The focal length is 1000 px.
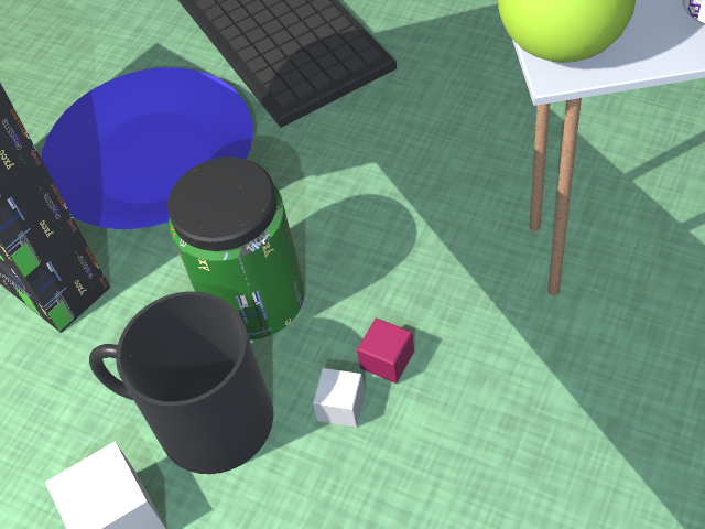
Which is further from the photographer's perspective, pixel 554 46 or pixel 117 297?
pixel 117 297

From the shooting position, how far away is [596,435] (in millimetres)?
731

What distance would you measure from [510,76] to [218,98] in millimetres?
278

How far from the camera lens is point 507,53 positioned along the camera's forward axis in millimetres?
969

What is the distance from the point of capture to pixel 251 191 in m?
0.722

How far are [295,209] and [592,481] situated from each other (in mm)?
345

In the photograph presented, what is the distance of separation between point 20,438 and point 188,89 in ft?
1.215

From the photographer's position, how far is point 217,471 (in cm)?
74.2

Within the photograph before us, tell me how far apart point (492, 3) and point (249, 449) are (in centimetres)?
53.2

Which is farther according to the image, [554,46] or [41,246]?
[41,246]

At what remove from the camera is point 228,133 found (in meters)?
0.930

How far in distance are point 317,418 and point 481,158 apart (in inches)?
11.43

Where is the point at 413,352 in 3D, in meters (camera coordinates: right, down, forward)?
(0.048, 0.069, 0.785)

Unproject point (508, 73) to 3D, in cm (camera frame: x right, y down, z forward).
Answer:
(14.9, -18.2, 95.4)

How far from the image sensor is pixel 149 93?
38.26 inches

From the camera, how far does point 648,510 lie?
0.695 m

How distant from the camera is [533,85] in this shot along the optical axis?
0.620 metres

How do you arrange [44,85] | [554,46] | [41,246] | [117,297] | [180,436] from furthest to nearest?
[44,85]
[117,297]
[41,246]
[180,436]
[554,46]

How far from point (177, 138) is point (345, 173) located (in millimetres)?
168

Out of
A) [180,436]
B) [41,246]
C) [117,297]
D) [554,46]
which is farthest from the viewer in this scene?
[117,297]

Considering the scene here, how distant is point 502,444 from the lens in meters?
0.735

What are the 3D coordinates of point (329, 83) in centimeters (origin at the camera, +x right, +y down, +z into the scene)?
(-2.1, -17.2, 94.8)

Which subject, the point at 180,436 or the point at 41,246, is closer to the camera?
the point at 180,436
